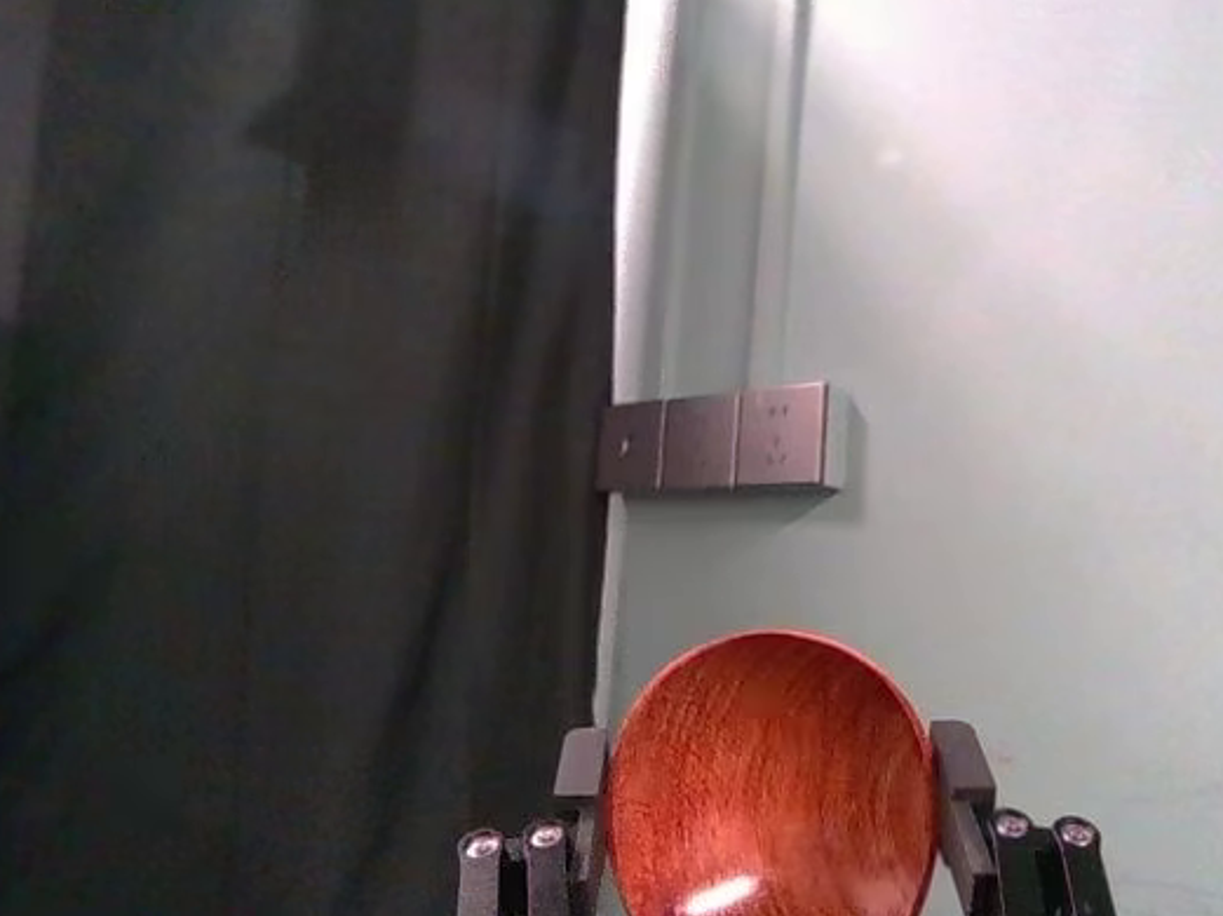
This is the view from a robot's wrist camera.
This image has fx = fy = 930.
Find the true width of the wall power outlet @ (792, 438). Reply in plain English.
Just about 0.094 meters.
